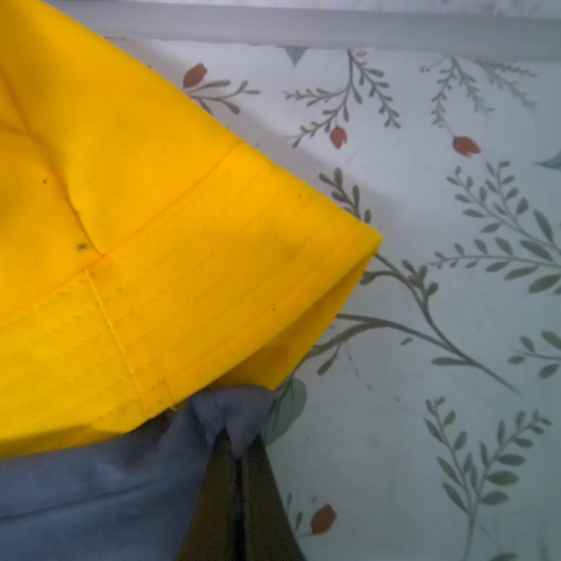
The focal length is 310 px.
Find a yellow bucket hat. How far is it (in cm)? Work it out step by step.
Position in the image: (57, 255)
Endpoints: (87, 30), (87, 442)
Apparent size = 442 - 30 = 412 px
Physical size: about 12.8 cm
Distance = focal length * physical size / apparent size = 310 * 12.8 / 412 = 9.6 cm
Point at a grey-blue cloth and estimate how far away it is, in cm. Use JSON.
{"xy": [97, 501], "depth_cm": 9.7}
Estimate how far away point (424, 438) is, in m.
0.096
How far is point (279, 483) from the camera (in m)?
0.098
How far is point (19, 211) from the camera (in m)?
0.097
